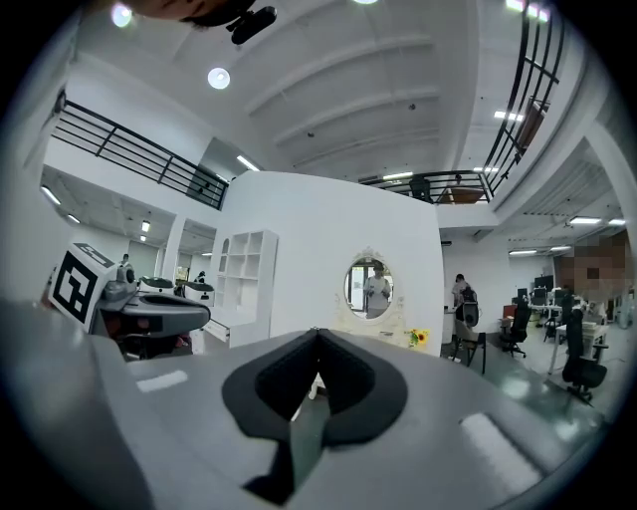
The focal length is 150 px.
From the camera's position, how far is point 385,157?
15.175 ft

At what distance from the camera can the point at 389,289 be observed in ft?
4.130

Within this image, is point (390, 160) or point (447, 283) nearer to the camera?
point (447, 283)

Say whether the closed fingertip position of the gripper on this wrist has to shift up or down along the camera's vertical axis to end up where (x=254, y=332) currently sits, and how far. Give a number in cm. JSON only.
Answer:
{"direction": "down", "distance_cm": 86.9}

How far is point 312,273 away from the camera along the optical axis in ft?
5.444

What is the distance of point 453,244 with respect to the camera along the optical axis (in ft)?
8.884

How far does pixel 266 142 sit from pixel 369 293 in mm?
5847

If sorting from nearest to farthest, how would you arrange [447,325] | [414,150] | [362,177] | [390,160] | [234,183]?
[447,325]
[234,183]
[414,150]
[390,160]
[362,177]

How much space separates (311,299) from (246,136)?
17.514ft

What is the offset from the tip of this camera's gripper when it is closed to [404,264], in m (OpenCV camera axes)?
(0.792, 0.035, 1.143)

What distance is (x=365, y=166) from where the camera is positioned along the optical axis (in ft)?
16.982

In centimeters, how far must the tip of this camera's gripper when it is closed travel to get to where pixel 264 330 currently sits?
199.0

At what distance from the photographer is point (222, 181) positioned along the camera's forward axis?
11.411 feet

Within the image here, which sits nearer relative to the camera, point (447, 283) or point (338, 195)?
point (338, 195)

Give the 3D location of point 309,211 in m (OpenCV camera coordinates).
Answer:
(-0.114, -0.554, 1.885)

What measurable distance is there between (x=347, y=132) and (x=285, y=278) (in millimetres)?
4969

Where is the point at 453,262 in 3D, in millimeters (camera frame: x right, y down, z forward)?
(2986, 170, 2652)

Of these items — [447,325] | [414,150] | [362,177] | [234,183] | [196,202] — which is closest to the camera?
[447,325]

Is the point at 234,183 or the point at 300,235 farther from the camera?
the point at 234,183

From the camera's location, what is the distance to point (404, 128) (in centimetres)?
345.2

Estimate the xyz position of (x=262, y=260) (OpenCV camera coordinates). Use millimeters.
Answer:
(-686, 71, 1789)

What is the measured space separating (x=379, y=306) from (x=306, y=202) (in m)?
1.531

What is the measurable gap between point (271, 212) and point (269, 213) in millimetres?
44

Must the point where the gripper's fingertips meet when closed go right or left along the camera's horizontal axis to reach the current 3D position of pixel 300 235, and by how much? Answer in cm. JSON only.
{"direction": "left", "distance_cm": 21.7}

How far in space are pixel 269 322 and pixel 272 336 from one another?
0.192m

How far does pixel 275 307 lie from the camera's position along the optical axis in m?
1.860

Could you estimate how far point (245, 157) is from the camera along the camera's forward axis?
165.00 inches
